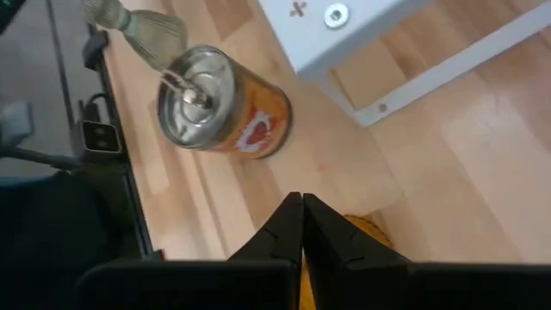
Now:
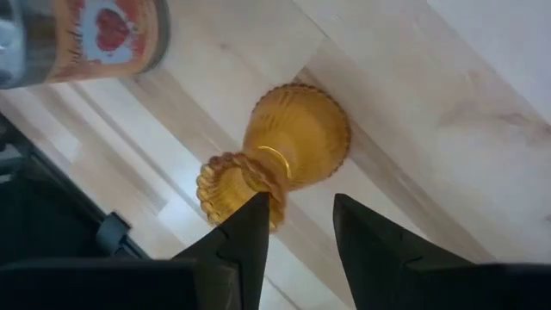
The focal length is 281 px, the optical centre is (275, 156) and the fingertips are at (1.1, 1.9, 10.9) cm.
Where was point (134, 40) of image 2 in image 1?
[264, 142]
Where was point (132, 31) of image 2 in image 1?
[266, 137]
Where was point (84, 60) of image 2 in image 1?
[233, 146]
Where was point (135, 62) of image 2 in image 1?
[255, 154]
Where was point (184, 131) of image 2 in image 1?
[259, 212]
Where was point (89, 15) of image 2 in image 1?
[253, 123]
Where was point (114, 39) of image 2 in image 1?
[255, 139]
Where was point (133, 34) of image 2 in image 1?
[266, 138]
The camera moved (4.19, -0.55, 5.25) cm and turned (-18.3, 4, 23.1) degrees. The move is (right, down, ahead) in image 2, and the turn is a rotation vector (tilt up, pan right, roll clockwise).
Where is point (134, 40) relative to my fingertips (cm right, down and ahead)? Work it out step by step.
Same point in image 1: (264, 142)
Lens distortion: small
Corrected for the turn = (264, 142) rotated by (18.3, -4, -23.1) degrees = (219, 60)
Shift in x = 219 - 134 = 85 px
Pixels from centre = 219 - 275 = -56 px
Depth = (focal length × move right - pixels from centre × move ahead) / shift = (281 × 4.19 - (-56) × 5.25) / 85 = (1177.39 - (-294)) / 85 = 1471.39 / 85 = 17.3 cm
Right of the camera = (x - centre x) × depth / focal length = (134 - 275) × 17.3 / 281 = -8.7 cm
Down from the camera = (y - centre y) × depth / focal length = (40 - 156) × 17.3 / 281 = -7.1 cm
From the fingertips = (right, down, depth) - fingertips = (-8.7, -7.1, 17.3) - (1.1, 1.9, 10.9) = (-9.8, -9.0, 6.4) cm
Between the fingers? no
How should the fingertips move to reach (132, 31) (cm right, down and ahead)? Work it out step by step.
Same point in image 1: (266, 137)
Lens distortion: small
Corrected for the turn = (266, 137) rotated by (18.3, -4, -23.1) degrees = (219, 54)
Shift in x = 219 - 132 = 87 px
Pixels from centre = 219 - 275 = -56 px
Depth = (focal length × move right - pixels from centre × move ahead) / shift = (281 × 4.19 - (-56) × 5.25) / 87 = (1177.39 - (-294)) / 87 = 1471.39 / 87 = 16.9 cm
Right of the camera = (x - centre x) × depth / focal length = (132 - 275) × 16.9 / 281 = -8.6 cm
Down from the camera = (y - centre y) × depth / focal length = (31 - 156) × 16.9 / 281 = -7.5 cm
From the fingertips = (right, down, depth) - fingertips = (-8.6, -7.5, 16.9) - (1.1, 1.9, 10.9) = (-9.7, -9.4, 6.0) cm
Between the fingers? no
